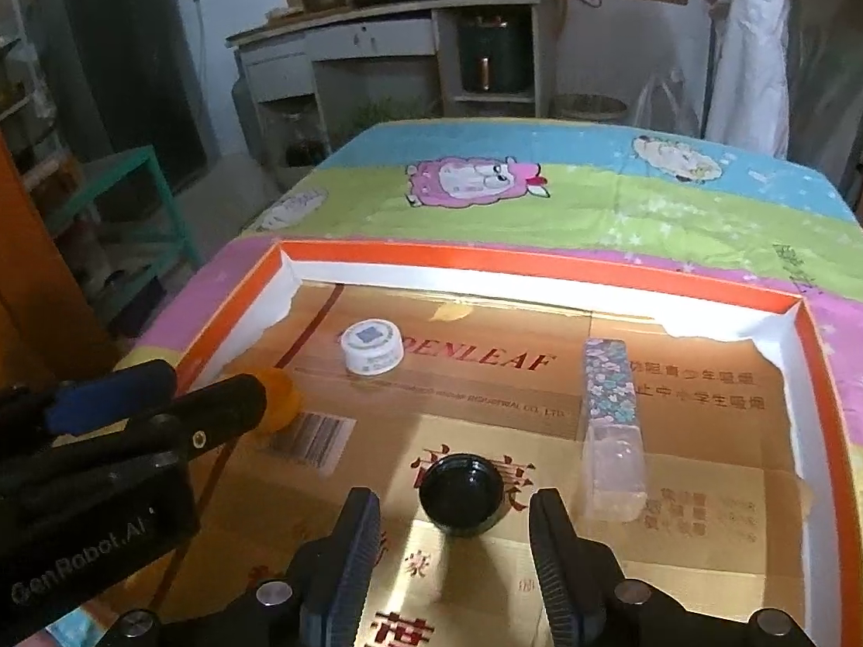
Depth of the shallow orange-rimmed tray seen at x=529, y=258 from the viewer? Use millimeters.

~235 millimeters

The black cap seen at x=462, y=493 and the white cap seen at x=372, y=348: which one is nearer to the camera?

the black cap

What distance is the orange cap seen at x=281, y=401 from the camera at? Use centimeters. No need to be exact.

~20 centimeters

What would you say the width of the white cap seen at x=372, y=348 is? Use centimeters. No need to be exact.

~3 centimeters

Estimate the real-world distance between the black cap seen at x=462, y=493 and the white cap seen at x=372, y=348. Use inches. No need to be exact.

~3 inches

